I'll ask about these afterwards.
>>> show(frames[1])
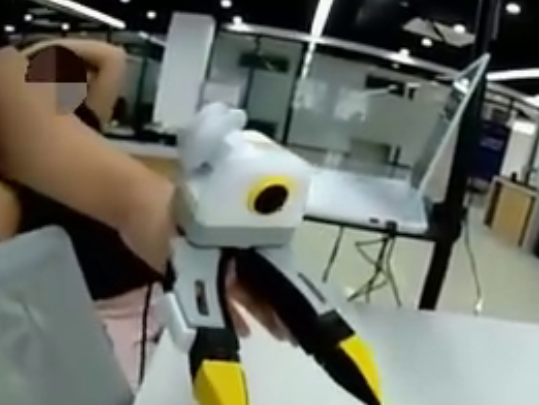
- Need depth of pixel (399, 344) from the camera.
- 53 cm.
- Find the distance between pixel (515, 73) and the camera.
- 522 cm.
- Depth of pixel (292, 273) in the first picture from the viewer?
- 27 cm.
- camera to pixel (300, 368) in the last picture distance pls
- 45 cm.
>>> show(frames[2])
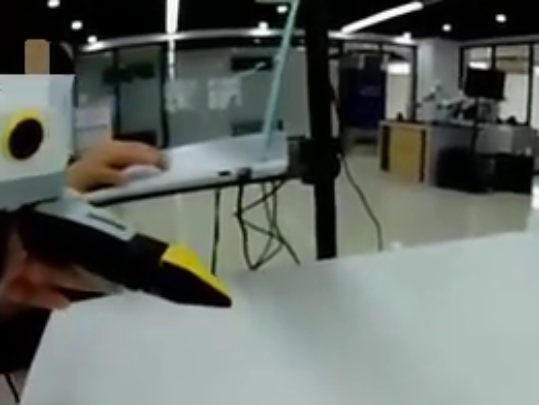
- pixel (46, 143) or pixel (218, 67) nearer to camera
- Pixel (46, 143).
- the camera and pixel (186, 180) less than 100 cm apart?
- Yes.
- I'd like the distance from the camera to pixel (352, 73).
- 592 cm.
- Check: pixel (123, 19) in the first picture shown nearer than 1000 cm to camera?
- Yes.
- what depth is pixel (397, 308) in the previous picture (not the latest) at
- 65 cm.
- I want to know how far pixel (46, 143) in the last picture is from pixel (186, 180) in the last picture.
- 28 cm.
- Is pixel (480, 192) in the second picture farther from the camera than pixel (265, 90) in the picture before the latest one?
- No.
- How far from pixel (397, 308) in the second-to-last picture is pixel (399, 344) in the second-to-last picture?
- 12 cm.
